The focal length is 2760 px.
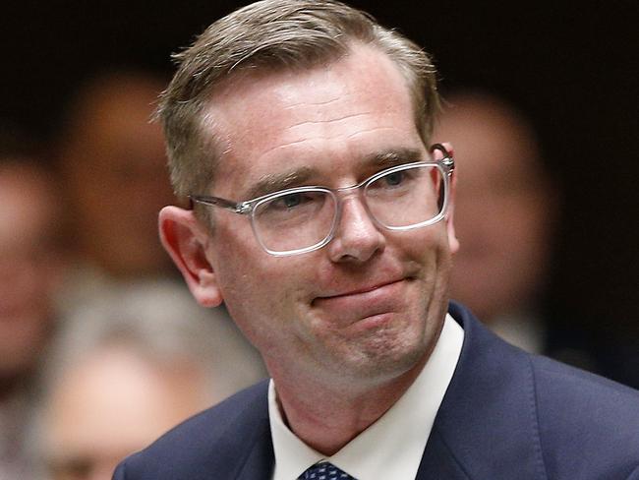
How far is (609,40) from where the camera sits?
9.82 m

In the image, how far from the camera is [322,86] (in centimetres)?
537

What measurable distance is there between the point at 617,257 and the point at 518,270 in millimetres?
640

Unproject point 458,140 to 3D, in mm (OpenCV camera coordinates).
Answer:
(456, -327, 9070)

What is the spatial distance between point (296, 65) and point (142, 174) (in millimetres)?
4177

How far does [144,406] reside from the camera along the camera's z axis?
8.59 m

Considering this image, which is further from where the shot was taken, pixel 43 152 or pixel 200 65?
pixel 43 152

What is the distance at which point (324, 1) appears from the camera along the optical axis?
5770 millimetres

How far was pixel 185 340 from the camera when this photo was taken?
905 centimetres

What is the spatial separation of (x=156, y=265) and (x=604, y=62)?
69.4 inches

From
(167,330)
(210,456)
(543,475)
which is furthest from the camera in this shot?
(167,330)

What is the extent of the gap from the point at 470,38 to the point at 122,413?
225 centimetres

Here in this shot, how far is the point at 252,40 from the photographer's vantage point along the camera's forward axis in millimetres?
5453

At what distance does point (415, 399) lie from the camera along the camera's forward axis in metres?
5.43

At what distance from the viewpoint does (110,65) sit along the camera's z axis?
9.98 m

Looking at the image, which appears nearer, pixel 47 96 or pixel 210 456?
pixel 210 456

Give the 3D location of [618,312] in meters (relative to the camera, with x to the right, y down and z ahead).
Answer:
(1.04, 0.25, 9.56)

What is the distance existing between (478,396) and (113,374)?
3.68 meters

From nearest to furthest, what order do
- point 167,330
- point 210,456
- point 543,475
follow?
point 543,475 < point 210,456 < point 167,330

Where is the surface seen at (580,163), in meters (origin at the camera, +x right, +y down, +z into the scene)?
(0.92, -0.27, 9.80)

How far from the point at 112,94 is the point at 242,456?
160 inches

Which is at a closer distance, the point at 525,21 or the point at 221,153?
the point at 221,153

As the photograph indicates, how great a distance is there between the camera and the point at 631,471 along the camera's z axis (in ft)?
15.7
